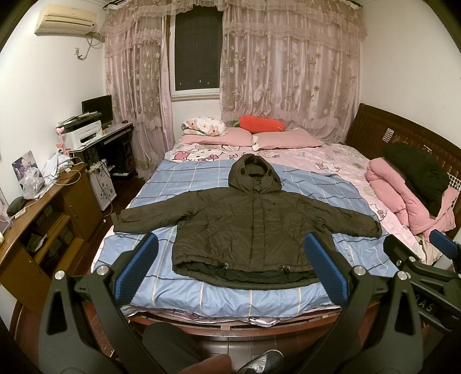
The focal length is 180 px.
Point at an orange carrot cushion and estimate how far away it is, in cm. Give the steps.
Position in the image: (264, 124)
Edge pixels: (233, 122), (285, 129)
Span in the image = sqrt((285 - 233)**2 + (129 - 122)**2) = 52 px
Physical span ~ 55.0 cm
Depth = focal length * physical span / span in the image = 180 * 55.0 / 52 = 190.4 cm
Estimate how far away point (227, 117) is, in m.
1.801
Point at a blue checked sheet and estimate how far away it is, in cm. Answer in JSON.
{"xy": [219, 296], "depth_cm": 44.8}
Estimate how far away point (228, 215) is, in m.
0.746
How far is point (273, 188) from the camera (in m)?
0.889
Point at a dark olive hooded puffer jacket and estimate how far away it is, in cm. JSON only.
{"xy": [248, 219], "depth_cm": 73.1}
